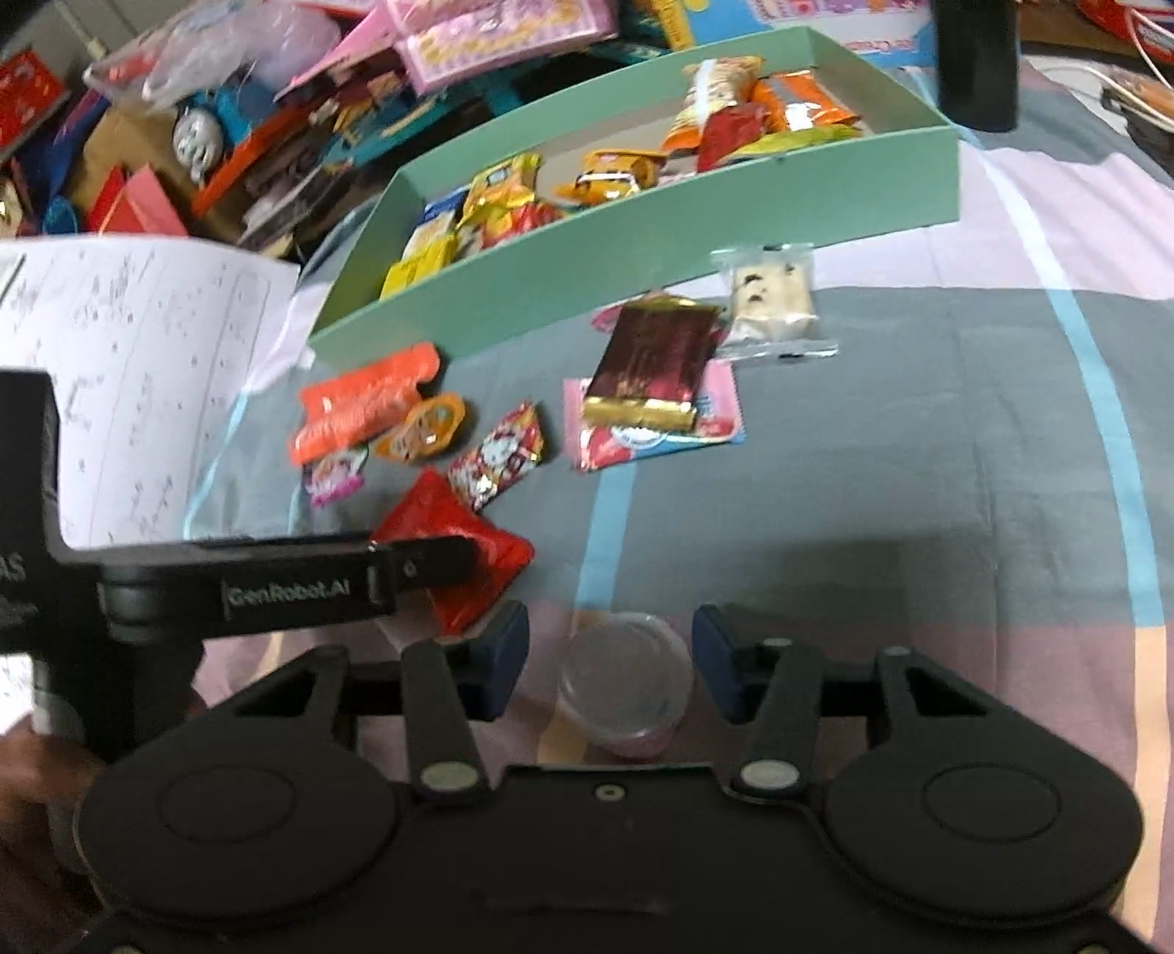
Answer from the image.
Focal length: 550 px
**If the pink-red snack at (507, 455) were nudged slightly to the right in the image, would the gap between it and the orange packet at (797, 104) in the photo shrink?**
yes

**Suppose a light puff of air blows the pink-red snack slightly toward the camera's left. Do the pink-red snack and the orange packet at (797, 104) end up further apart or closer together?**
further apart

